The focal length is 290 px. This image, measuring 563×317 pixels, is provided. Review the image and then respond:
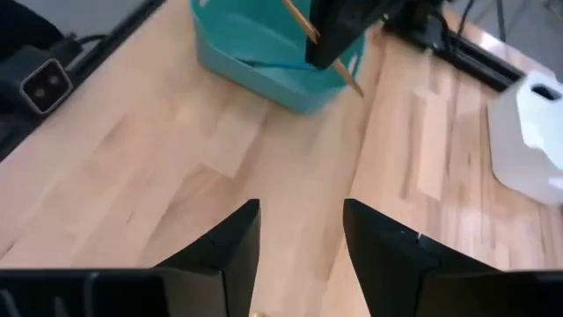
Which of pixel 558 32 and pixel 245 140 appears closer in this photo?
pixel 245 140

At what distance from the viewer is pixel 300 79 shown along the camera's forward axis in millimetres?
409

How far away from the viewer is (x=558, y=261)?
1.389 feet

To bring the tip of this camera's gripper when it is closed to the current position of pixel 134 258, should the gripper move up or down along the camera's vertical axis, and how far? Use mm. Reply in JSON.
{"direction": "down", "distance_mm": 71}

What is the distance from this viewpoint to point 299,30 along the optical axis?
41.6 cm

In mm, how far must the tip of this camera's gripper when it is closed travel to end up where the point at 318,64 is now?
141

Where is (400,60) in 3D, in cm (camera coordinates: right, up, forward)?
(21.7, 17.9, 50.6)

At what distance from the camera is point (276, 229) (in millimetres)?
310

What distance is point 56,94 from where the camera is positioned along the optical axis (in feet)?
0.905

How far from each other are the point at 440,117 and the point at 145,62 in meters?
0.456

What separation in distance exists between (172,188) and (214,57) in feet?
0.531

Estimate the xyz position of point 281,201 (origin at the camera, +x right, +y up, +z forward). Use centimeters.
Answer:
(0.2, -4.7, 32.5)

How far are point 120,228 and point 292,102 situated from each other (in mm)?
235

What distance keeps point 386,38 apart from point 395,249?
54.0cm

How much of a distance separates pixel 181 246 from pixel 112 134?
0.139 m

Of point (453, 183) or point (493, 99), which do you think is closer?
point (453, 183)

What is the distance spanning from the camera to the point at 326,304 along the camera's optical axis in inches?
11.58

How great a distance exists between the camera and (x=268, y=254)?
0.296m

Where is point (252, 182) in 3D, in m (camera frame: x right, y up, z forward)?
(-0.030, -0.025, 0.324)

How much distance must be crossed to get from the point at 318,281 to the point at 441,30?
0.521 m

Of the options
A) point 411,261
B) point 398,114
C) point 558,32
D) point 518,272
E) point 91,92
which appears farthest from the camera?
point 558,32

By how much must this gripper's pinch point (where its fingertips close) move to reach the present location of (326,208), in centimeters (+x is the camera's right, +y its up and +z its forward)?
(4.6, -3.9, 23.0)

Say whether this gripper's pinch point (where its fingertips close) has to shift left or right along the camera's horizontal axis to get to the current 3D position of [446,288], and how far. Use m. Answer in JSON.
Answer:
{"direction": "right", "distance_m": 0.021}

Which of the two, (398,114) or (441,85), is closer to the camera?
(398,114)

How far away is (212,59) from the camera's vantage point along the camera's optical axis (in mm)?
344

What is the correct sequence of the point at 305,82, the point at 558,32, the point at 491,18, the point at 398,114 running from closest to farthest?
the point at 305,82 < the point at 398,114 < the point at 491,18 < the point at 558,32

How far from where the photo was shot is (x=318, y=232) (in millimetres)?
324
